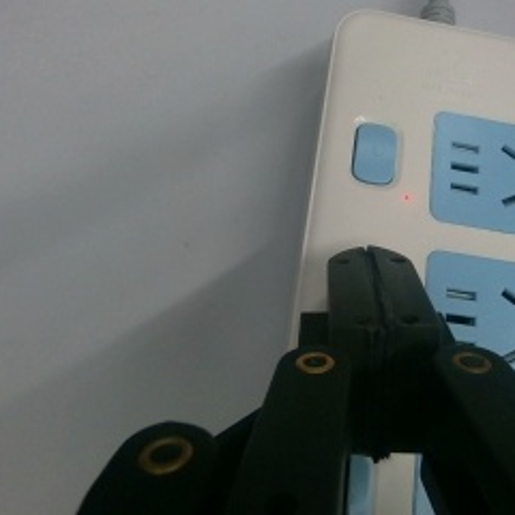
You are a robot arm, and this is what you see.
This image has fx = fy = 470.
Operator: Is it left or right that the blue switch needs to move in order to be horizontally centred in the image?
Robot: Left.
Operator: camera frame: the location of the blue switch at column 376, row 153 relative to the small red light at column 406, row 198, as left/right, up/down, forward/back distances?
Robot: Left by 0.7 cm, up by 1.2 cm and forward by 0.3 cm.
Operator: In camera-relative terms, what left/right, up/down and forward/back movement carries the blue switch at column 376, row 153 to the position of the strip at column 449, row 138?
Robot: Right by 2.1 cm, up by 0.5 cm and forward by 0.4 cm.
